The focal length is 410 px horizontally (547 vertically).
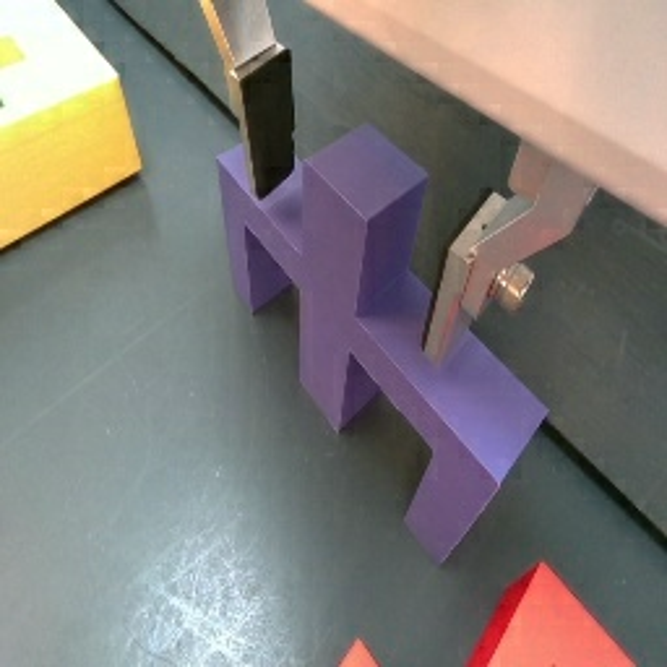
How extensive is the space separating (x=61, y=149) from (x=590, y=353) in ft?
0.981

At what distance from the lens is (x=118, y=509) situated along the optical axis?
17.7cm

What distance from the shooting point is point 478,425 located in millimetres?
130

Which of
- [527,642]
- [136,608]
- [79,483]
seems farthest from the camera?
[79,483]

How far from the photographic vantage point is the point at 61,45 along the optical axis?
0.830 feet

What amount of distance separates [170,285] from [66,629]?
0.445 ft

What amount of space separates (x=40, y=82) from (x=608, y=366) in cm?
32.4

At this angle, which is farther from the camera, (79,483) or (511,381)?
(79,483)

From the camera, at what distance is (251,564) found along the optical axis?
17.0 cm

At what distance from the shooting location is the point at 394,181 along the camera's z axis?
0.132 metres

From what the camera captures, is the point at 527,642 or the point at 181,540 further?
the point at 181,540

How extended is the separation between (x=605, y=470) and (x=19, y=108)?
13.06 inches

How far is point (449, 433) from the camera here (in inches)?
5.15

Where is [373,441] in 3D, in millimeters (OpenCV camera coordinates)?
(23, 40, 199)

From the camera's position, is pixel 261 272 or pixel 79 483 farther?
pixel 261 272

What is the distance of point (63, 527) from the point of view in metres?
0.172

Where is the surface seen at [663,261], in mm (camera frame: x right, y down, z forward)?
(149, -24, 178)

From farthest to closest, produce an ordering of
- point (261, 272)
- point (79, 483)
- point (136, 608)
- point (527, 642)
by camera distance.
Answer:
point (261, 272)
point (79, 483)
point (136, 608)
point (527, 642)

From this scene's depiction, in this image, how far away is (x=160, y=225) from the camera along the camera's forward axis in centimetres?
26.2

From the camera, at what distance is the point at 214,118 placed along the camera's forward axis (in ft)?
1.056

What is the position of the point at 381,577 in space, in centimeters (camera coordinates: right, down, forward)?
(2.3, 7.7, 17.0)

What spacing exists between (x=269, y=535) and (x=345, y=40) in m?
0.225
